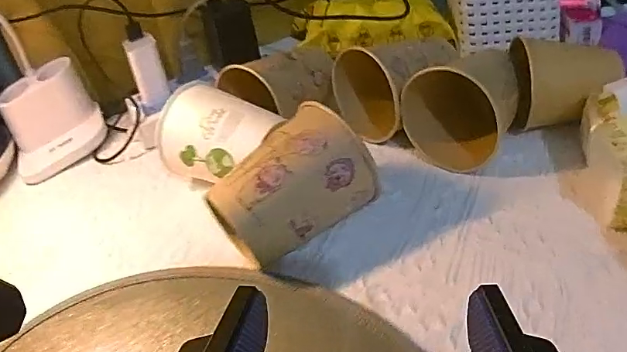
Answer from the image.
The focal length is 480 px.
Q1. If something struck the desk lamp on its left as seen in the photo, would the desk lamp move toward the edge or the middle of the frame?
A1. the middle

Q2. Would the brown paper cup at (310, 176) need a longer hook than the desk lamp to pull it in to the camera?
A2. no

Q3. If the picture were rotated 90 degrees to the left, would the brown paper cup sit below or above the desk lamp?
A3. above

Q4. Moving straight at a fixed speed, which of the brown paper cup or the desk lamp would take the camera fewer seconds to touch?
A4. the brown paper cup

